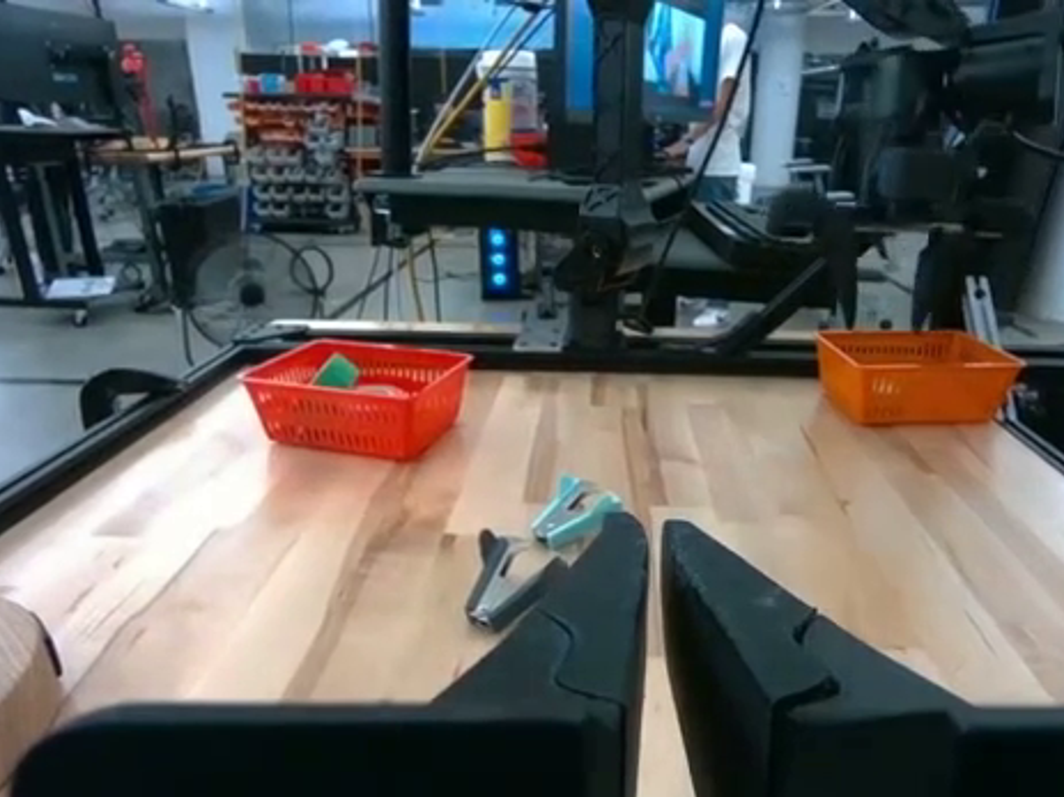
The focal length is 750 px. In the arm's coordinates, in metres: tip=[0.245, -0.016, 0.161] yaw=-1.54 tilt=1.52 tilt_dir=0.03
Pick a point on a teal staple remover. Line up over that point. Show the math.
Teal staple remover: pixel (571, 517)
Going straight down, the gripper lands: below the image
Error right in the image ≈ -0.020 m
Error up in the image ≈ 0.315 m
Image right, in the arm's axes = (cos(yaw), sin(yaw)) = (cos(-1.54), sin(-1.54)) = (0.031, -1.000)
Image up, in the arm's axes = (-sin(yaw), cos(yaw)) = (1.000, 0.031)
Move = error right * image right + error up * image up = -0.020 * (0.031, -1.000) + 0.315 * (1.000, 0.031) = (0.314, 0.030) m
Goal = tip + move = (0.245, -0.016) + (0.314, 0.030) = (0.559, 0.014) m
Distance to move = sqrt(0.314^2 + 0.030^2) = 0.315 m
Already lined up (within 0.02 m)? 0.315 >= 0.02, so no
